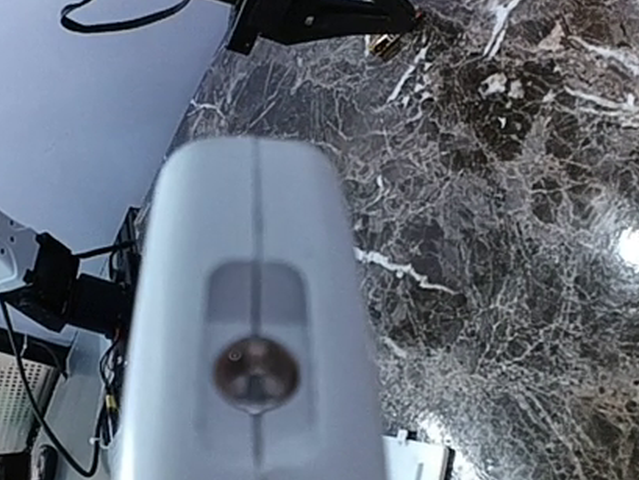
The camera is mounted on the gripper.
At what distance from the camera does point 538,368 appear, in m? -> Looks like 0.176 metres.
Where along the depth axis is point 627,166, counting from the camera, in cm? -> Around 17.0 centimetres.
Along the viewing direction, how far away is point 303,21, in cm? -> Point 303,21 sits about 27.3 centimetres away.
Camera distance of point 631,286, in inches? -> That's 6.2 inches.
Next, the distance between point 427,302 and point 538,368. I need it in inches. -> The distance is about 2.6 inches.
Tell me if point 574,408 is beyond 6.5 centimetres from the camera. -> Yes.
